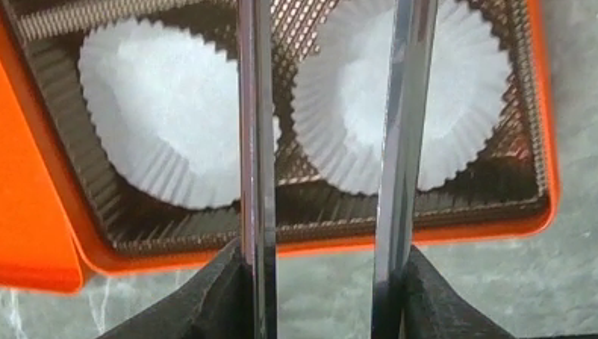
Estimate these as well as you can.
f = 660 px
Which one is farther, camera-wise: the spot at pixel 545,18 or the spot at pixel 202,229?
1. the spot at pixel 202,229 2. the spot at pixel 545,18
-> 1.
Which one is farther, camera-wise: the spot at pixel 43,253 or the spot at pixel 292,233?
1. the spot at pixel 292,233 2. the spot at pixel 43,253
-> 2.
The spot at pixel 79,37 closer than 0.1 m to the lens?
1. No 2. Yes
-> 1.
